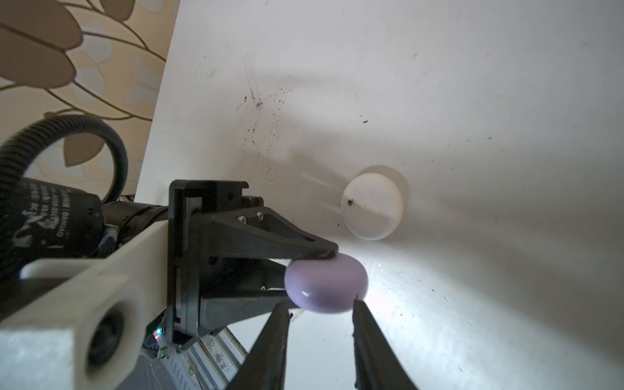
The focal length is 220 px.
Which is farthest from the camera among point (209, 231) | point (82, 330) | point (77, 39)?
point (77, 39)

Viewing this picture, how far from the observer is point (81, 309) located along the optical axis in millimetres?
68

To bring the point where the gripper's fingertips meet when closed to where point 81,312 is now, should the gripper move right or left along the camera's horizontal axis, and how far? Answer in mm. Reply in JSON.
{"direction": "left", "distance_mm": 73}

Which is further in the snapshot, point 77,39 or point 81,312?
point 77,39

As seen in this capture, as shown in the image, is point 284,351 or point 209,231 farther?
point 209,231

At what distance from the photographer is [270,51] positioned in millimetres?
271

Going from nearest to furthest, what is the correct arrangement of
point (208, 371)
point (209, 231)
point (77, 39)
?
point (209, 231) < point (208, 371) < point (77, 39)

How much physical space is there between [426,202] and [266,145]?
180 millimetres

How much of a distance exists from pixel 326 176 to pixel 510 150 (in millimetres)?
134

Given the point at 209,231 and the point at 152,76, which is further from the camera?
the point at 152,76

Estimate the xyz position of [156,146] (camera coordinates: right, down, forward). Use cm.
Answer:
(-31.1, -8.1, 42.4)

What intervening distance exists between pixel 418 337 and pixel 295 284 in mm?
106

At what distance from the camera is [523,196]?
134mm

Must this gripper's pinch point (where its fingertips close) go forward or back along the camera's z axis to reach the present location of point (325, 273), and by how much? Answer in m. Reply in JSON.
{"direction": "forward", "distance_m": 0.023}

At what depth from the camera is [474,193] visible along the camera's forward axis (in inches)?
5.80

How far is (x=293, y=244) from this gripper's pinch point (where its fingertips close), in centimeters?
4.4

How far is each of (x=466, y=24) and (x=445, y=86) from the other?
43 millimetres

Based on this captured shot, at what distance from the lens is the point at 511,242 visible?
0.135m

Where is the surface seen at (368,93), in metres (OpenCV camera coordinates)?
(0.047, -0.081, 0.195)

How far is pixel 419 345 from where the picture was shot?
0.156 metres

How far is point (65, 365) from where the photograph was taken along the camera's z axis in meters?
0.063

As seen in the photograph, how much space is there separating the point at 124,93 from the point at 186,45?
0.214m

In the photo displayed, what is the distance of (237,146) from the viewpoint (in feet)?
0.947

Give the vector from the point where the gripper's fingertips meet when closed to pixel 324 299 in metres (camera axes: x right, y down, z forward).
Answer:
(0.004, 0.002, 0.019)

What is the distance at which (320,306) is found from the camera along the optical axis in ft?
0.375

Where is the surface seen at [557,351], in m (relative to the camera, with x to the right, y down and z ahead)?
(0.133, 0.083, 0.121)

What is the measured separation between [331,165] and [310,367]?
175 mm
